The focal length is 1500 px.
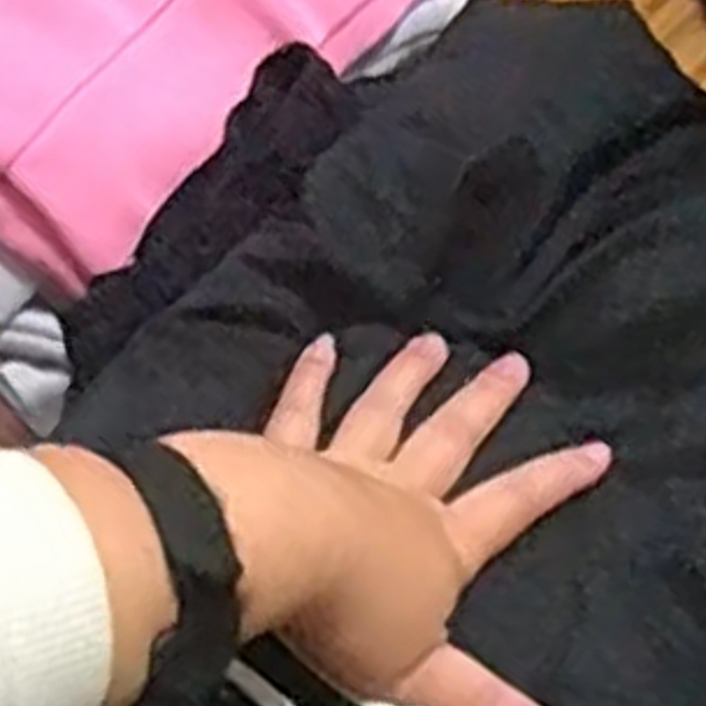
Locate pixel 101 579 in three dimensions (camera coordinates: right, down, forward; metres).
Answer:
(-0.063, 0.056, 0.377)

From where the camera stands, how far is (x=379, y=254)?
1.812ft

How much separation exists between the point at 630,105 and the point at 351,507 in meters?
0.234

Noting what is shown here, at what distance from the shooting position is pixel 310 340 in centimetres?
55.5

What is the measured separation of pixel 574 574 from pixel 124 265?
193 mm

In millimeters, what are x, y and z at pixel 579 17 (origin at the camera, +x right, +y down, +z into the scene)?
(90, -133, 592)

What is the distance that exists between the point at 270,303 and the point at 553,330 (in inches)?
4.70

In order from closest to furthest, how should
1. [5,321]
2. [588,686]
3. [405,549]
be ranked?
[405,549] < [588,686] < [5,321]

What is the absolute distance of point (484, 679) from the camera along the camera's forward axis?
492 mm

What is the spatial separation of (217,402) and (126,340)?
40mm

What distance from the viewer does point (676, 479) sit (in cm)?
55.0

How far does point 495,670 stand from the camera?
0.494m

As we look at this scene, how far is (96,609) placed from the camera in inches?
14.80

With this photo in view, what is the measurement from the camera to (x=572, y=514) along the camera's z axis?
1.807ft

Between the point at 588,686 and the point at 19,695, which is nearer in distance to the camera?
the point at 19,695

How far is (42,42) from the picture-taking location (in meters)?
0.548

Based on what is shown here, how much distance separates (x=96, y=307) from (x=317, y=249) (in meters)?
0.082

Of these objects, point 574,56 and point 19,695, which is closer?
point 19,695

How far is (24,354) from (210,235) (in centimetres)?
8.9

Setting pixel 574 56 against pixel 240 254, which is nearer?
pixel 240 254

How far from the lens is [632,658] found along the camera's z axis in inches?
20.31

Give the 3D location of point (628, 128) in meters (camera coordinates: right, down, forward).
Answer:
(0.110, -0.090, 0.601)

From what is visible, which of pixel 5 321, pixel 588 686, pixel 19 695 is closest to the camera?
pixel 19 695
